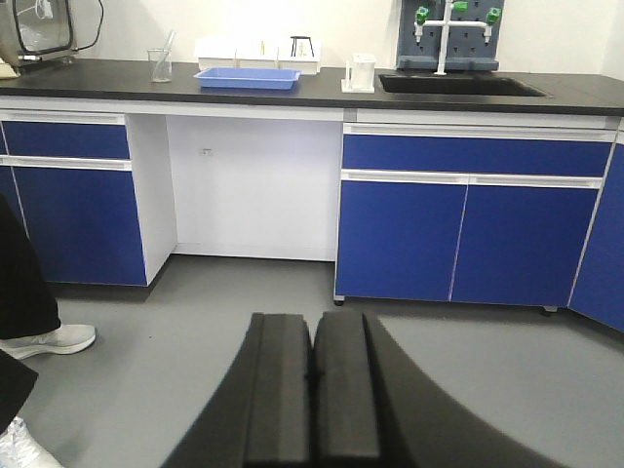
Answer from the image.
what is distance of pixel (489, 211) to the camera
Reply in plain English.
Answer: Its depth is about 5.0 ft.
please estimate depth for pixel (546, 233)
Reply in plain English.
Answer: Looks like 5.0 ft.
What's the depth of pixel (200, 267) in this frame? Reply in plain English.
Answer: 6.6 ft, roughly.
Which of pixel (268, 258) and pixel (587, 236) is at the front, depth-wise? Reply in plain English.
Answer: I'd say pixel (587, 236).
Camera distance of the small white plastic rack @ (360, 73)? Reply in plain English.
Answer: It's roughly 4.9 ft from the lens.
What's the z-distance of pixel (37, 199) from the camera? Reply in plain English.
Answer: That's 5.3 ft.
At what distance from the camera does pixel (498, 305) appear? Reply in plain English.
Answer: Its depth is about 5.8 ft.
